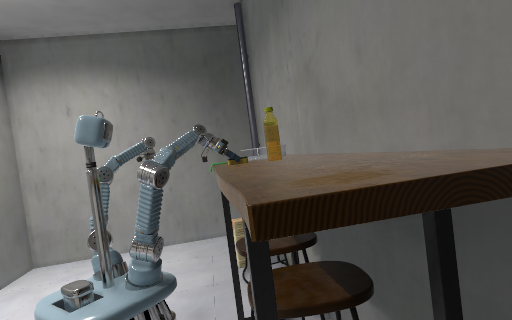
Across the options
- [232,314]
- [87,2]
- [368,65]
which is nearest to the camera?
[368,65]

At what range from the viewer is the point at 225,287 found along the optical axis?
246.6 centimetres

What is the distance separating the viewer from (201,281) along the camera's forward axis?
8.683 feet

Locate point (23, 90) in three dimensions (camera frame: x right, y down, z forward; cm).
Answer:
(-273.0, -81.6, 362.7)

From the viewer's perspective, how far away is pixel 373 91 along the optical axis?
1083 millimetres

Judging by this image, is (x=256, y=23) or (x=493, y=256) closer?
(x=493, y=256)

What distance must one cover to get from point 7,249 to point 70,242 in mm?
606

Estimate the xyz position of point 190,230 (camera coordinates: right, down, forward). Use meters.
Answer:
(-0.836, 0.900, 3.943)

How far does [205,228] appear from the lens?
397.2 centimetres

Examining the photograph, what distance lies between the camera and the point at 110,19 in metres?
3.426

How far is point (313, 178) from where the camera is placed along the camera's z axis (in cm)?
48.3

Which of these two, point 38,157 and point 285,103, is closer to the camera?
point 285,103

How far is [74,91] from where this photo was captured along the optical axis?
3.713 meters

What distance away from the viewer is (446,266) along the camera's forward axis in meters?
0.624

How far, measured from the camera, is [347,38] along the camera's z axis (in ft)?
3.982

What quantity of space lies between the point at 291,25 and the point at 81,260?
11.875 ft

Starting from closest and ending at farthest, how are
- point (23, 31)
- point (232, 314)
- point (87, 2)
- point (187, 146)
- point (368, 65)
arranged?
1. point (368, 65)
2. point (187, 146)
3. point (232, 314)
4. point (87, 2)
5. point (23, 31)

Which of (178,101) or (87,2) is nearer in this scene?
(87,2)

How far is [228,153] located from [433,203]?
1.168 m

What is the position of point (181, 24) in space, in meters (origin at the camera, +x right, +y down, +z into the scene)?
(-0.913, -1.661, 3.786)

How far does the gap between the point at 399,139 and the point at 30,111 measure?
13.547 feet

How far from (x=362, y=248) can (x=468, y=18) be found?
3.112 feet

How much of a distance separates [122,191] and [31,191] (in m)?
1.020
